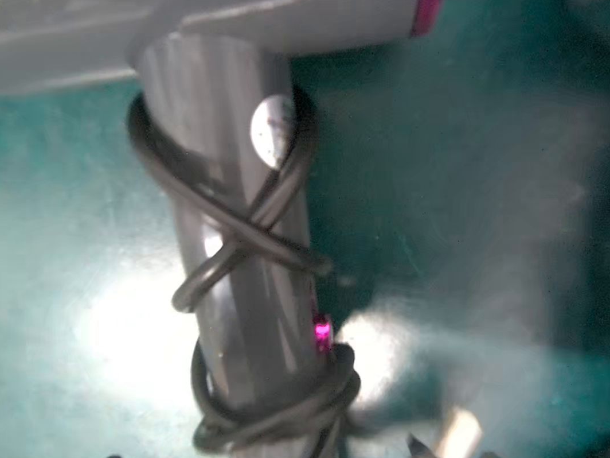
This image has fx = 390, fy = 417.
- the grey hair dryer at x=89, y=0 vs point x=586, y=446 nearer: the grey hair dryer at x=89, y=0
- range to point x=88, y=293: 14.7 cm
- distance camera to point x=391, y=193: 12.6 cm
